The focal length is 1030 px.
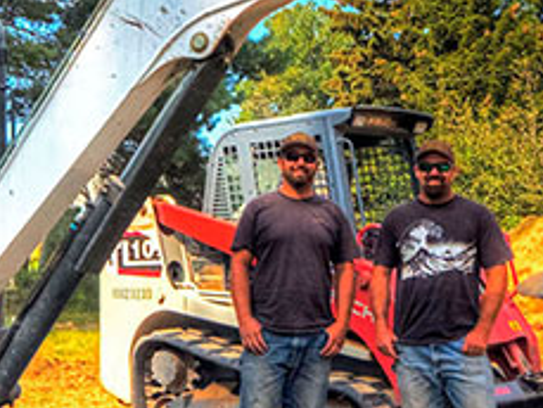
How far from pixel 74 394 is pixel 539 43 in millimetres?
17292

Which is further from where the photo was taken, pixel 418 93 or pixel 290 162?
pixel 418 93

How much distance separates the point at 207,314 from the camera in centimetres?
720

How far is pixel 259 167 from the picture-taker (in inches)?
285

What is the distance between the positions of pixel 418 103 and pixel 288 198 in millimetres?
18173

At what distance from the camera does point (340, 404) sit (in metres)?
6.30

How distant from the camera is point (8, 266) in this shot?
3.94m

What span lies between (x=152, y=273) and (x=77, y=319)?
34.5 feet

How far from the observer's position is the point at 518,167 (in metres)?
17.9

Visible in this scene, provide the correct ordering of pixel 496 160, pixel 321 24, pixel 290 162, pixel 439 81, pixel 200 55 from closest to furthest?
pixel 200 55, pixel 290 162, pixel 496 160, pixel 439 81, pixel 321 24

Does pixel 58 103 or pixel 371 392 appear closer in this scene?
pixel 58 103

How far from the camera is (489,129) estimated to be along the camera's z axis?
18.4 meters

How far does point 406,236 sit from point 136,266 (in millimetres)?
3038

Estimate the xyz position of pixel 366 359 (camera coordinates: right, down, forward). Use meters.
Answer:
(0.58, 0.97, 6.53)

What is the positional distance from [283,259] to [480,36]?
20.4 metres

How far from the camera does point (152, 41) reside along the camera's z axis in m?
3.76

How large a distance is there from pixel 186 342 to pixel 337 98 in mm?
18372

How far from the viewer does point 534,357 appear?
651 centimetres

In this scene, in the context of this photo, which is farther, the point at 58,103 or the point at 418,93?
the point at 418,93

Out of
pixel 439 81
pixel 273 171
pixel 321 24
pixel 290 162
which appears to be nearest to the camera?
pixel 290 162

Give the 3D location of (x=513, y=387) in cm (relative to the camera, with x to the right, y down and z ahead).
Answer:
(136, 104, 602)

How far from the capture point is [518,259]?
483 inches

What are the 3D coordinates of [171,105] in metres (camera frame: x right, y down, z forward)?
(-0.38, -0.37, 3.87)
